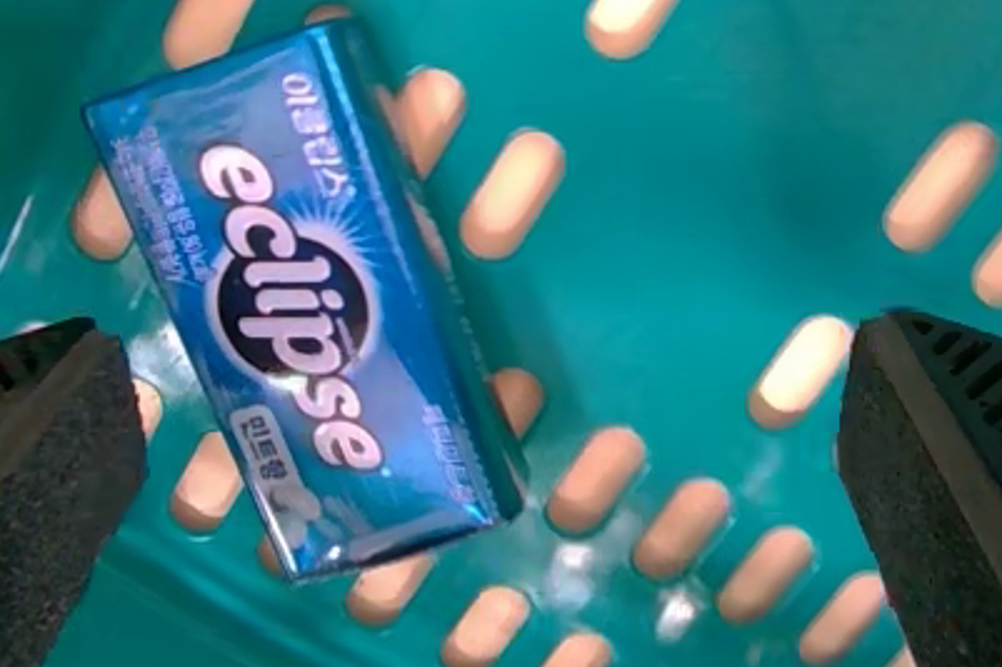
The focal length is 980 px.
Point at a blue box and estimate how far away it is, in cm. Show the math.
Pixel: (268, 191)
Endpoints: (218, 60), (406, 553)
Span in pixels = √((406 - 218)² + (553 - 60)²) = 528 px
Physical span ≈ 7.8 cm
Depth = focal length · physical span / span in pixels = 980 · 7.8 / 528 = 14.5 cm
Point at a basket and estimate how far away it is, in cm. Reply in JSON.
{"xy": [800, 3], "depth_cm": 14.7}
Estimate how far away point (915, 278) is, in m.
0.16
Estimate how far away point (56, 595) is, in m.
0.10
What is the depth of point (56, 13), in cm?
13.7
